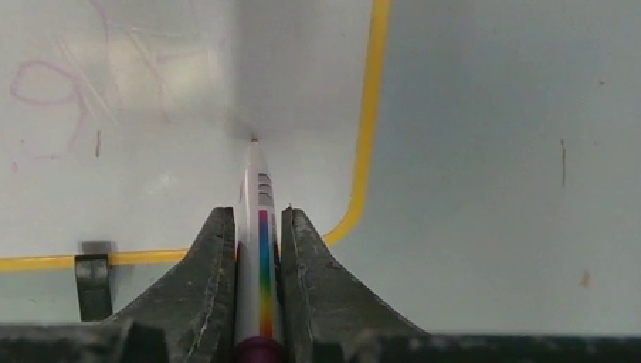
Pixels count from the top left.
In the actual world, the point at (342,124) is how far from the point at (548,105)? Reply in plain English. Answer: Somewhere around 14.8 centimeters.
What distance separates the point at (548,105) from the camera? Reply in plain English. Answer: The depth is 33.2 centimeters.
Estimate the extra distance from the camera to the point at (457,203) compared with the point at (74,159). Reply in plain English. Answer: My estimate is 8.7 centimeters.
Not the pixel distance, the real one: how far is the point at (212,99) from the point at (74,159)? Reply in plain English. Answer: I get 5.7 centimeters.
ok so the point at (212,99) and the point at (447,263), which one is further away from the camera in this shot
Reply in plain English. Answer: The point at (447,263).
